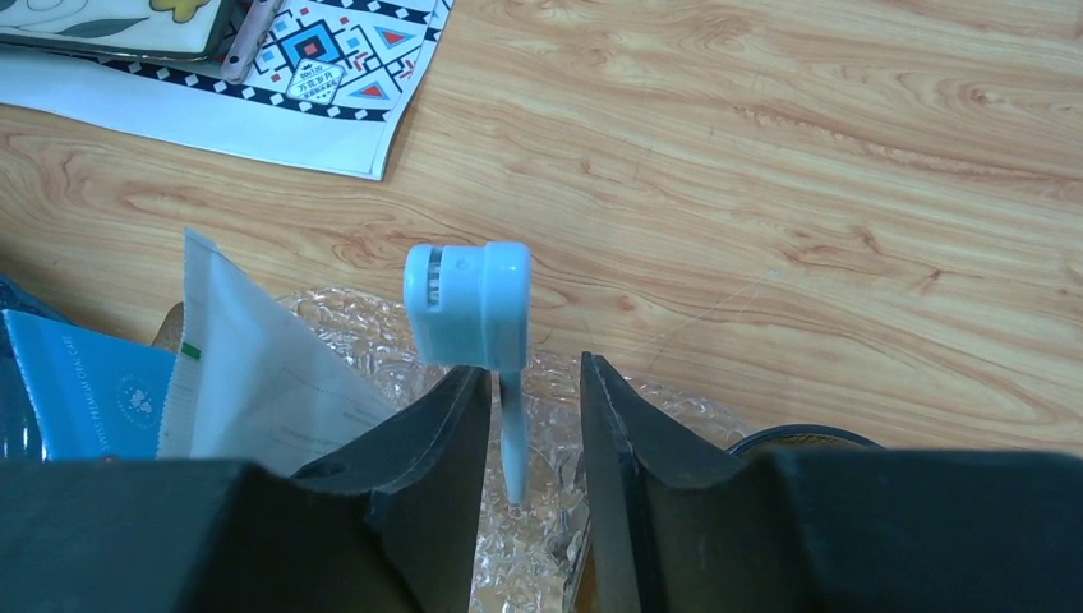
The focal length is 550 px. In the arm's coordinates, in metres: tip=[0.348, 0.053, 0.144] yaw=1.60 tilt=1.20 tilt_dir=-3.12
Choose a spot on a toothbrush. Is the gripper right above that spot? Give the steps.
Toothbrush: pixel (466, 300)
Spot straight below the gripper: (514, 369)
Error right in the image ≈ -0.005 m
Error up in the image ≈ -0.002 m
Image right, in the arm's axes = (cos(yaw), sin(yaw)) = (cos(1.60), sin(1.60)) = (-0.029, 1.000)
Image up, in the arm's axes = (-sin(yaw), cos(yaw)) = (-1.000, -0.029)
Move = error right * image right + error up * image up = -0.005 * (-0.029, 1.000) + (-0.002) * (-1.000, -0.029) = (0.002, -0.005) m
Target = tip + move = (0.348, 0.053) + (0.002, -0.005) = (0.350, 0.048) m
Length of the move = sqrt(0.002^2 + (-0.005)^2) = 0.005 m
Lined up (within 0.02 m)? 0.005 < 0.02, so yes
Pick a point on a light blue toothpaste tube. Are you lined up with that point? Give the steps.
Light blue toothpaste tube: pixel (90, 395)
Spot straight below the gripper: (514, 369)
Error right in the image ≈ -0.091 m
Error up in the image ≈ -0.012 m
Image right, in the arm's axes = (cos(yaw), sin(yaw)) = (cos(1.60), sin(1.60)) = (-0.029, 1.000)
Image up, in the arm's axes = (-sin(yaw), cos(yaw)) = (-1.000, -0.029)
Move = error right * image right + error up * image up = -0.091 * (-0.029, 1.000) + (-0.012) * (-1.000, -0.029) = (0.015, -0.091) m
Target = tip + move = (0.348, 0.053) + (0.015, -0.091) = (0.363, -0.038) m
Length of the move = sqrt(0.015^2 + (-0.091)^2) = 0.092 m
Lined up (within 0.02 m)? 0.092 >= 0.02, so no
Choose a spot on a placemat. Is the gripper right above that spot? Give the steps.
Placemat: pixel (321, 77)
Spot straight below the gripper: (514, 369)
Error right in the image ≈ -0.121 m
Error up in the image ≈ 0.202 m
Image right, in the arm's axes = (cos(yaw), sin(yaw)) = (cos(1.60), sin(1.60)) = (-0.029, 1.000)
Image up, in the arm's axes = (-sin(yaw), cos(yaw)) = (-1.000, -0.029)
Move = error right * image right + error up * image up = -0.121 * (-0.029, 1.000) + 0.202 * (-1.000, -0.029) = (-0.198, -0.127) m
Target = tip + move = (0.348, 0.053) + (-0.198, -0.127) = (0.150, -0.074) m
Length of the move = sqrt((-0.198)^2 + (-0.127)^2) = 0.235 m
Lined up (within 0.02 m)? 0.235 >= 0.02, so no
